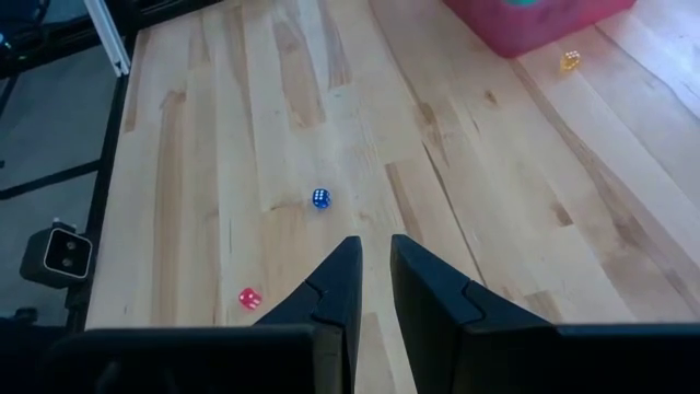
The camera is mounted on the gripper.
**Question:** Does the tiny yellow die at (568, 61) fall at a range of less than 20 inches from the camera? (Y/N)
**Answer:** Y.

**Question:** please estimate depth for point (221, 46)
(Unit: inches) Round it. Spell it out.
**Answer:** Twenty inches.

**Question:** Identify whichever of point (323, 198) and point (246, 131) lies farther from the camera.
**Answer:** Point (246, 131).

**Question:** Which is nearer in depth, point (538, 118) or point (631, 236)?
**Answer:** Point (631, 236).

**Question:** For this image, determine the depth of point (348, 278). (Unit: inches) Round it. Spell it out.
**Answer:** Three inches.

